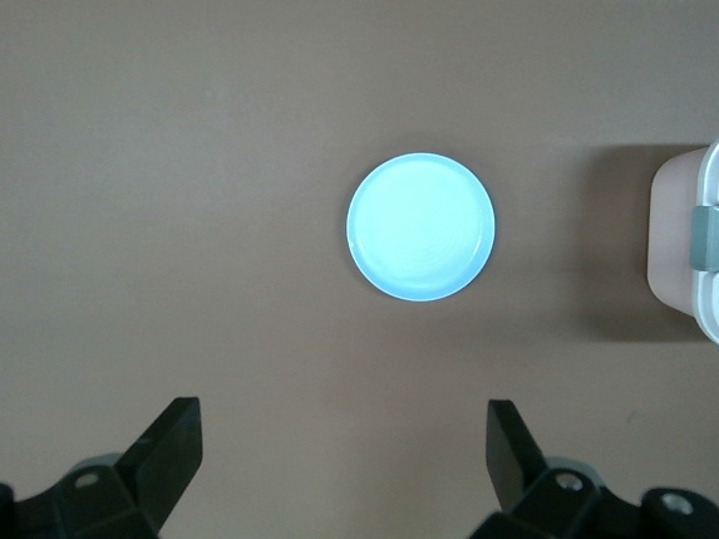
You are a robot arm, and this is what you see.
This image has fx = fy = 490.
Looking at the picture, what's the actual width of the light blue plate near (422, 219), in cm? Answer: 18.7 centimeters.
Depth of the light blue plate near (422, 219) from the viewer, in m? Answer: 0.623 meters.
